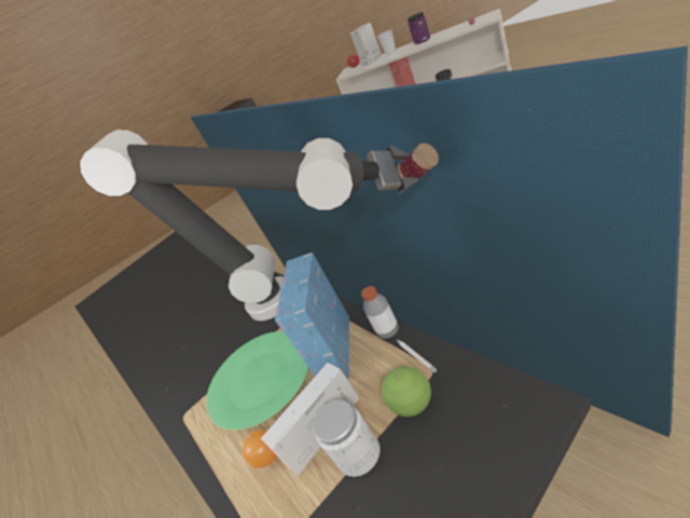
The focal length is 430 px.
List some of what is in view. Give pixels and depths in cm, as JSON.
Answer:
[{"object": "box", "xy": [314, 316], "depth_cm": 78.6}, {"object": "bottle", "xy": [418, 162], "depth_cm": 92.6}, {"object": "plate", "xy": [256, 382], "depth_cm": 95.6}]

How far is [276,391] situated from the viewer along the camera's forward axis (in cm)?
91.1

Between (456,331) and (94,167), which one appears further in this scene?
(456,331)

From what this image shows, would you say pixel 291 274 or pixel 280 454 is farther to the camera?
pixel 291 274

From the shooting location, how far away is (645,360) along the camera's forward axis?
1.01 meters

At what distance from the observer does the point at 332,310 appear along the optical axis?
90.1cm

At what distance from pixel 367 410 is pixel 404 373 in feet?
0.41

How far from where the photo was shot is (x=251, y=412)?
0.89m

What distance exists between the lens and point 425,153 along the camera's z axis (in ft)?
3.05

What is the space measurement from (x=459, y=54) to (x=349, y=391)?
80.90 inches

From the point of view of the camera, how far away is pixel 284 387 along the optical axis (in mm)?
905

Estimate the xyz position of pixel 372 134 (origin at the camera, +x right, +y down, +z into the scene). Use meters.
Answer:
(0.073, -0.332, 1.141)

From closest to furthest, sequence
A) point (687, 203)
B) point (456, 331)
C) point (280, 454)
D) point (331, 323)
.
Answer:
point (280, 454) → point (331, 323) → point (456, 331) → point (687, 203)

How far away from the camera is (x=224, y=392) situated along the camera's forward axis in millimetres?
967

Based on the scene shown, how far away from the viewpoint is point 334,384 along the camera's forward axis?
2.501 ft

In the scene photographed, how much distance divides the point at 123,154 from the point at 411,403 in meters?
0.74

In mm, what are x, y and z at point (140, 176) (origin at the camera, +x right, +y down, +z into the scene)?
(-430, -174, 900)

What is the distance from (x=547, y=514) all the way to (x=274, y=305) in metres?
0.90
